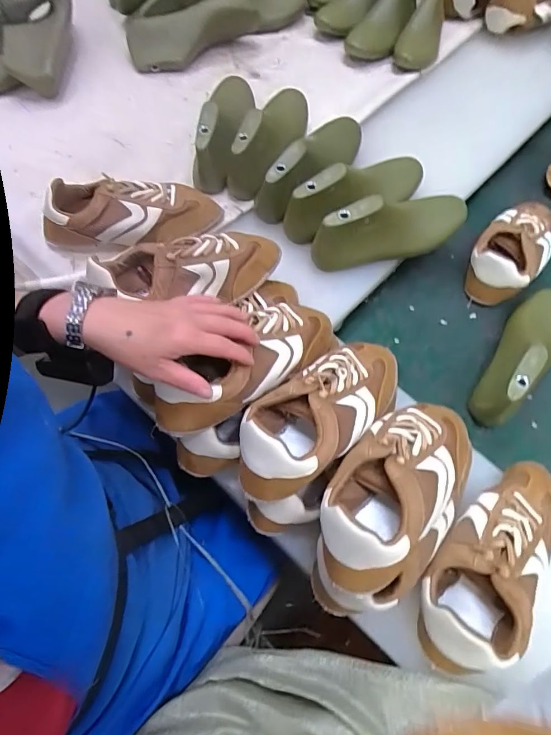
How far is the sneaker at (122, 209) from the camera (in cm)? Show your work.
Opposite edges: (43, 213), (223, 213)
True span across the line of sight ≈ 25.4 cm
Apparent span = 223 - 43 = 180 px
Focal length ≈ 420 px
Distance from the camera = focal length * true span / apparent span = 420 * 25.4 / 180 = 59.3 cm
